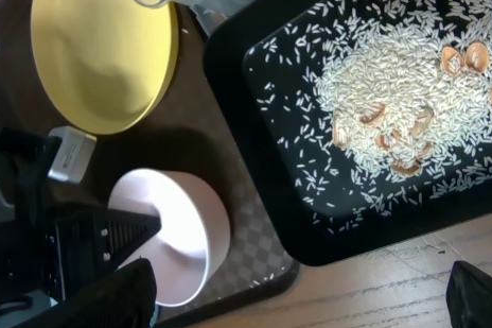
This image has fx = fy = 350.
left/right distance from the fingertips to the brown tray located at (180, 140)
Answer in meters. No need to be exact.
The lateral offset of the brown tray located at (180, 140) from the gripper fingertips is 0.11 meters left.
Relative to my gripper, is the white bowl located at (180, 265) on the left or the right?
With respect to the fingers, the white bowl located at (180, 265) is located on the left.
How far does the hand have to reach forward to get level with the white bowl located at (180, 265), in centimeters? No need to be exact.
Along where the gripper points, the separation between its tips and the white bowl located at (180, 265) is 19 centimeters.
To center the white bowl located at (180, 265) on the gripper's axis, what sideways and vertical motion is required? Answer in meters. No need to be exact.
Aligning the claw with the white bowl located at (180, 265) in gripper coordinates takes 0.11 meters left and 0.16 meters down.
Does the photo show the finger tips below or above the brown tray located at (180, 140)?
In the photo, the finger tips are below the brown tray located at (180, 140).
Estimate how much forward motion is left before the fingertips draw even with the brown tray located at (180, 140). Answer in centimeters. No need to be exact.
Moving straight along its axis, the tool tip reaches the level of the brown tray located at (180, 140) after 23 centimeters.
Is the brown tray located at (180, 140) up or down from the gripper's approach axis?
To aim directly at the brown tray located at (180, 140), the end effector must shift, in its own frame, down.
